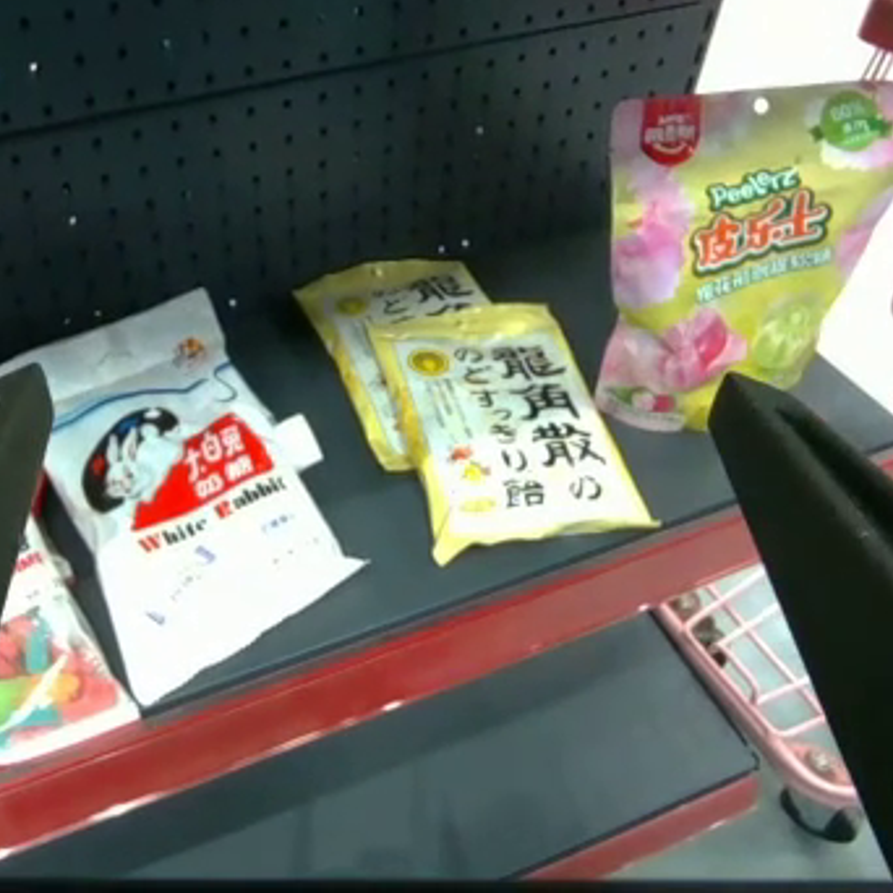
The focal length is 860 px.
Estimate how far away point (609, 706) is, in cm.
85.0
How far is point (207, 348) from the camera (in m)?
0.536
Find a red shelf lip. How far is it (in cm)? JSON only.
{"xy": [181, 748], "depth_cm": 43.6}
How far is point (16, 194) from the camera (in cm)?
52.2
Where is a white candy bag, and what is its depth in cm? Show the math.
Pixel: (176, 484)
Edge pixels: (79, 532), (271, 421)
Apparent size = √((271 - 79)² + (532 - 421)²) = 222 px
True size ≈ 12.5 cm
Depth = focal length · true size / apparent size = 860 · 12.5 / 222 = 48.4 cm
